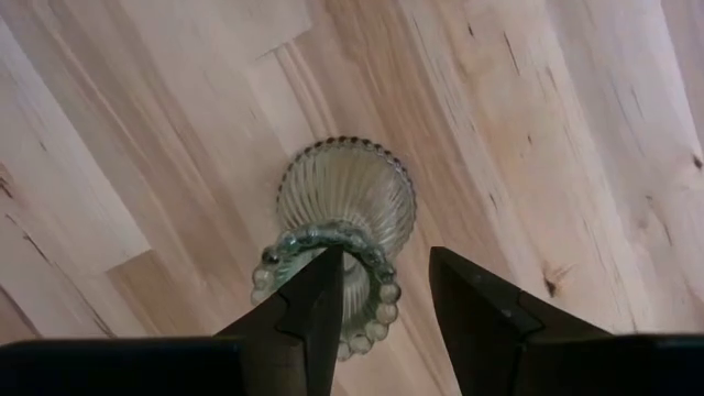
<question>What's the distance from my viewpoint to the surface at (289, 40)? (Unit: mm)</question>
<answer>161 millimetres</answer>
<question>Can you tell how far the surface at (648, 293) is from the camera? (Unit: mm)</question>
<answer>184 millimetres</answer>
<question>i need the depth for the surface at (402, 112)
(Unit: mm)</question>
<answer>167 millimetres</answer>
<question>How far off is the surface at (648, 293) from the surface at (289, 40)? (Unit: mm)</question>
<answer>220 millimetres</answer>
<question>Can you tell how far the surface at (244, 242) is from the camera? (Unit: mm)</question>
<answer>186 millimetres</answer>
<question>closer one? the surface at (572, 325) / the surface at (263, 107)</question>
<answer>the surface at (572, 325)</answer>
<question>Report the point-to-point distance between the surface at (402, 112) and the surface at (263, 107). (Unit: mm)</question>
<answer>65 millimetres</answer>
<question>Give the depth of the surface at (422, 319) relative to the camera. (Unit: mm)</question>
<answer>192 millimetres</answer>
